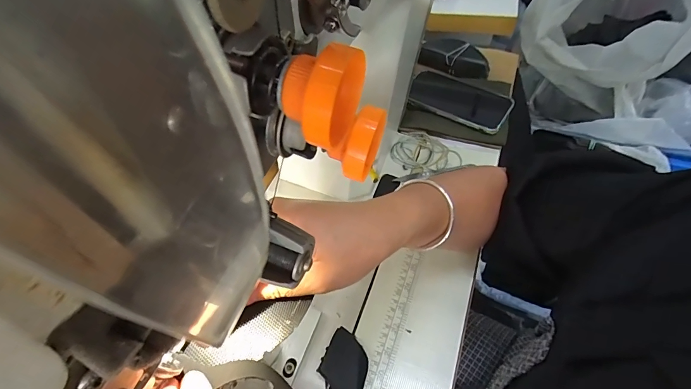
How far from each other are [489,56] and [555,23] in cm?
15.6

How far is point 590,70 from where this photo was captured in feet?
2.13

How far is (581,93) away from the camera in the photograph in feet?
2.51

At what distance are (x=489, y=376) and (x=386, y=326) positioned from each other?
0.708ft

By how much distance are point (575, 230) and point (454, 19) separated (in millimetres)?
622

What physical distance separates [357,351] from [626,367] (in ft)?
0.78

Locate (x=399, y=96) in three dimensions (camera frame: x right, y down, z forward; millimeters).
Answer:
(80, -144, 527)

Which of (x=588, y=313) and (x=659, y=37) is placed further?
(x=659, y=37)

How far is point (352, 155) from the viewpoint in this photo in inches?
4.13

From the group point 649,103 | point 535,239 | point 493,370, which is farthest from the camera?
point 649,103

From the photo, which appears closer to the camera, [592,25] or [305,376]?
[305,376]

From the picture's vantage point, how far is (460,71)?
61.1 centimetres

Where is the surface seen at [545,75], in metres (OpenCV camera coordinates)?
(0.429, -0.254, 0.767)

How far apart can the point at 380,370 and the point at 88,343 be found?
342 mm

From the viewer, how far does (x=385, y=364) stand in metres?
0.38

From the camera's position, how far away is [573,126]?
0.78 m

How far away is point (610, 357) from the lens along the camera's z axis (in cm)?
21.7

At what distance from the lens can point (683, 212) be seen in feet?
0.69

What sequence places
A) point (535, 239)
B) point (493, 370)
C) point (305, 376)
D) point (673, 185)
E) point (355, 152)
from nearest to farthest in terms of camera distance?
point (355, 152) → point (673, 185) → point (535, 239) → point (305, 376) → point (493, 370)

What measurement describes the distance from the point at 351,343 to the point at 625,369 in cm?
24.1

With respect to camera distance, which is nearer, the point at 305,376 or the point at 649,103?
the point at 305,376

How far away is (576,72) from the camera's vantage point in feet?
2.16

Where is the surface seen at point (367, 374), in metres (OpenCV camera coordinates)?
(0.023, 0.186, 0.371)
